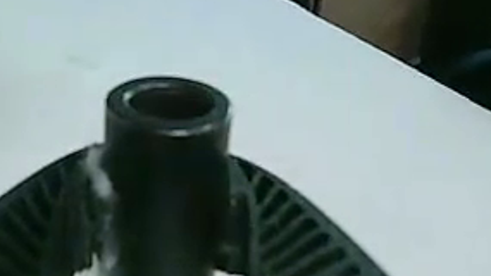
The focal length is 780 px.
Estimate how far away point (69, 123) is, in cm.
37.7
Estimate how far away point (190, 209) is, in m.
0.116
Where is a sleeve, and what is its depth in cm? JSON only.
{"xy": [166, 200], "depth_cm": 11.4}
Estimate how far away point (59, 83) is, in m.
0.408
